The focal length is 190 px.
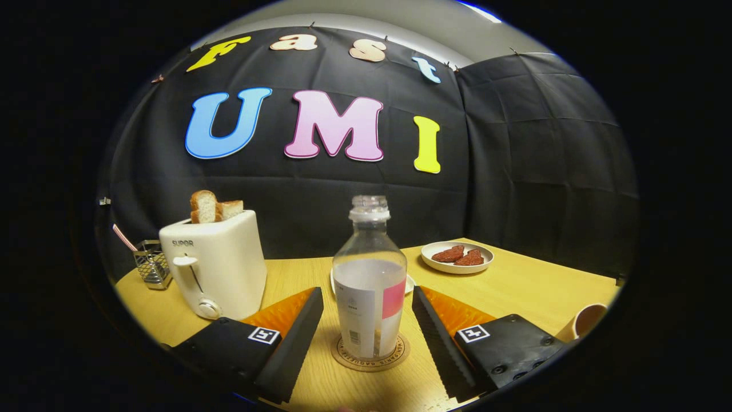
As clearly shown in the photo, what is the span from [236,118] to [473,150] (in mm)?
1132

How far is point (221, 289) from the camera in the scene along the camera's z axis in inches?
5.85

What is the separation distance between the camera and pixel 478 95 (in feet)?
2.647

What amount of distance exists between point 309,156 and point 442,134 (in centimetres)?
64.8

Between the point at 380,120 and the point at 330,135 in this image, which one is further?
the point at 380,120

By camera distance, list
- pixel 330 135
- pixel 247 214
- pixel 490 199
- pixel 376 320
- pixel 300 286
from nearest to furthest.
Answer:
pixel 376 320
pixel 247 214
pixel 300 286
pixel 330 135
pixel 490 199

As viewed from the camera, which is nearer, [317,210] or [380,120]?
[317,210]

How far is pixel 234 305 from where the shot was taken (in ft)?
0.513

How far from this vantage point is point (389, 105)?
25.26 inches

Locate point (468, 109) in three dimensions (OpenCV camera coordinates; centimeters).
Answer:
(60.4, -74.9, 88.4)

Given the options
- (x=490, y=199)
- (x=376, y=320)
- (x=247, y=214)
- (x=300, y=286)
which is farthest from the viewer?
(x=490, y=199)

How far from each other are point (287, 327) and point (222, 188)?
0.527 metres

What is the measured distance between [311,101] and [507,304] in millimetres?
798

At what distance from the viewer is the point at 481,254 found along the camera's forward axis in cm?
44.0

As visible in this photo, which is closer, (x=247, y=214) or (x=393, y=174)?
(x=247, y=214)

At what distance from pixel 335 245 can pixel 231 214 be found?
39.0 cm

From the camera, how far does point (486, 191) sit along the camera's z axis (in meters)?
0.872

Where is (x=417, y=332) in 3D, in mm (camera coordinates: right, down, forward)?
(58, 173, 187)

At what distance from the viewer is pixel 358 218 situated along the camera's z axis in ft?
0.438

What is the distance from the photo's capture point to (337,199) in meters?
0.580

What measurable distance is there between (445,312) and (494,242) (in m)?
0.956

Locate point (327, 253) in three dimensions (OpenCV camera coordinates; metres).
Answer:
(-0.144, 0.146, 0.579)

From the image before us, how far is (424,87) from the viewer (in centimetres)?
73.2
